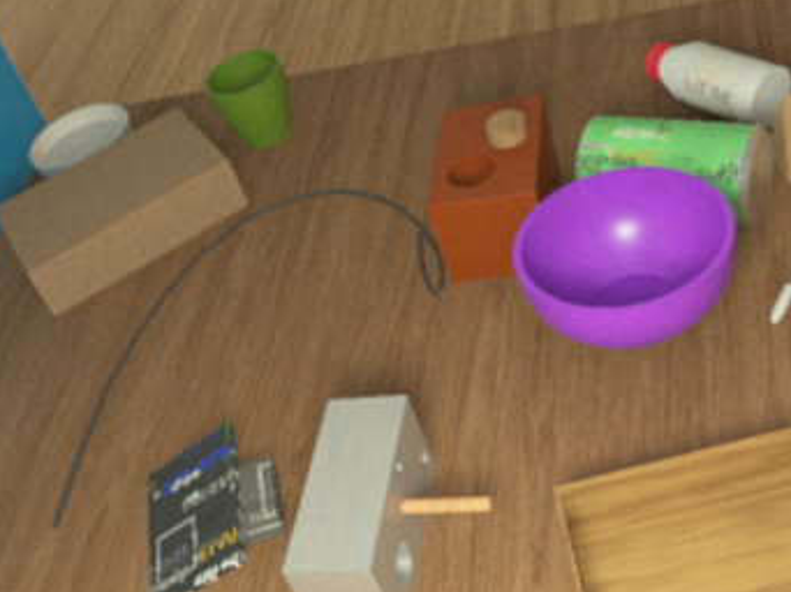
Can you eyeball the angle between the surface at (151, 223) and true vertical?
around 0°
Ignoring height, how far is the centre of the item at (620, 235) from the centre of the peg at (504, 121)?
around 0.141 m
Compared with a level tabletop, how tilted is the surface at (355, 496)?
around 0°
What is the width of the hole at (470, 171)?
around 0.034 m
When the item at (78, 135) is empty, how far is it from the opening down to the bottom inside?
around 0.016 m
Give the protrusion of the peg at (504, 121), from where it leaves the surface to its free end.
around 0.012 m
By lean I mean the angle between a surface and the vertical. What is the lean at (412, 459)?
around 1°
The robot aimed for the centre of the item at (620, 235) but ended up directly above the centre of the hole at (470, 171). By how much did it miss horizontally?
around 0.131 m
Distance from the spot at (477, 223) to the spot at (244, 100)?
around 0.293 m
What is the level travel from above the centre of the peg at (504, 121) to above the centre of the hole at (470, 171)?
around 0.043 m
